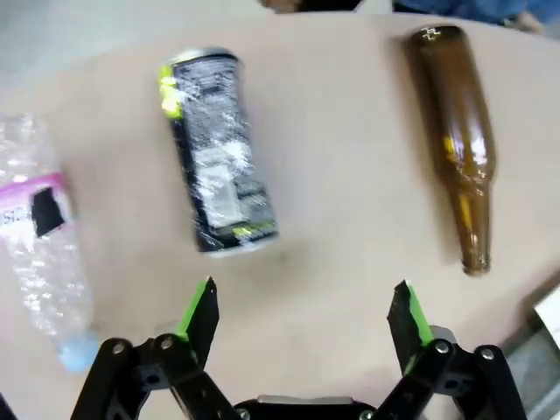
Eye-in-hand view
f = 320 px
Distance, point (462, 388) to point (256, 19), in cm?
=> 25.3
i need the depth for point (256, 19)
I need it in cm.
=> 20.1
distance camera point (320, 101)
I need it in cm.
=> 21.8
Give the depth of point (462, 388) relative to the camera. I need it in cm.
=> 8.8
